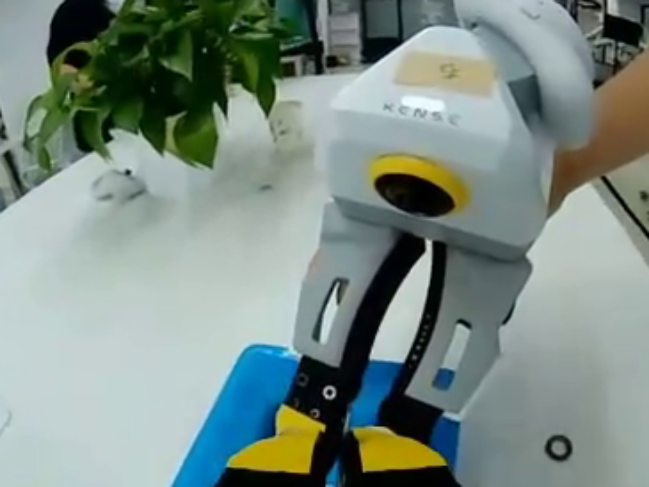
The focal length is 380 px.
Please give distance of the potted plant at (175, 54) from the dark washer at (557, 448). In cm, please. Leave out the unit. 48.2
farther from camera: the potted plant at (175, 54) or the dark washer at (557, 448)? potted plant
Tell me the distance between the spot at (587, 123) and the spot at (189, 420). In cm, please. Leave out the unit. 26.8
how much further back is the spot at (192, 471) compared to the spot at (436, 466)
In cm, please. Leave out the unit. 6.6
Range to the spot at (557, 267) in cm? Leave out the unit. 32.1
how far away is the spot at (155, 55) from the spot at (192, 471)
In cm, please. Leave out the unit. 39.3
How much distance separates the camera from the spot at (189, 420) in cm? Leave out the unit. 22.3
